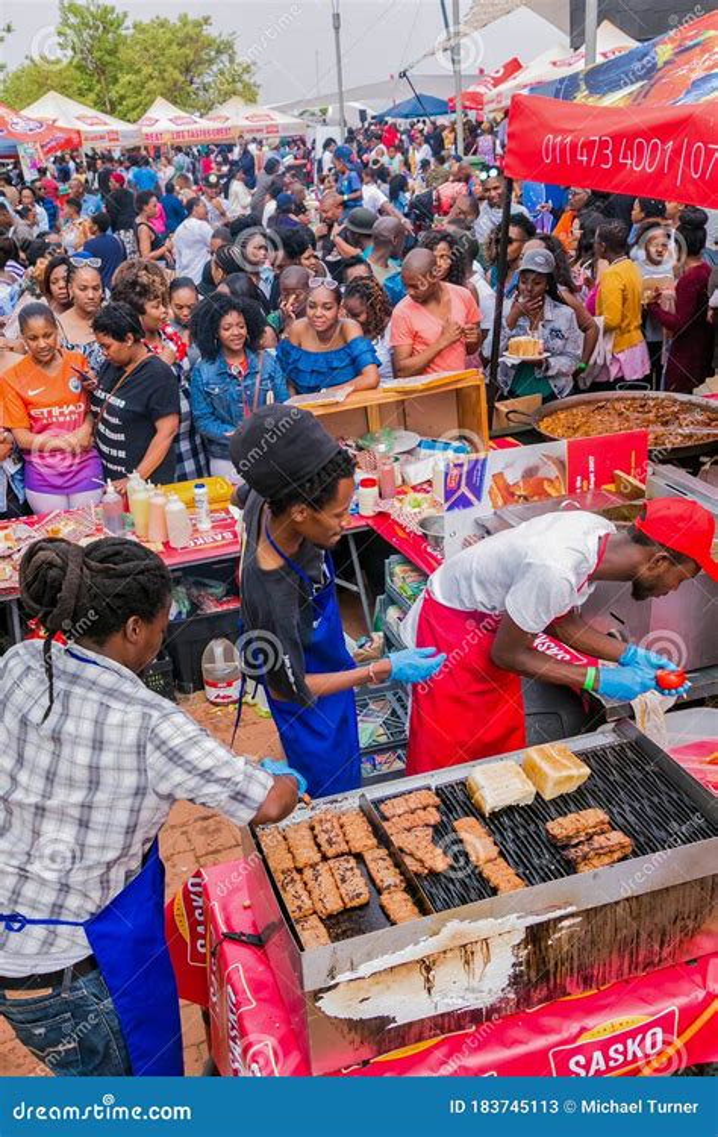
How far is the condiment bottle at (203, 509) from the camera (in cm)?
535.2
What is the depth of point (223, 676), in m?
5.48
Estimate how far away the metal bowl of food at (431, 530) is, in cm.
475.4
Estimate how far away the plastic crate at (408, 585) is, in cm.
487.5
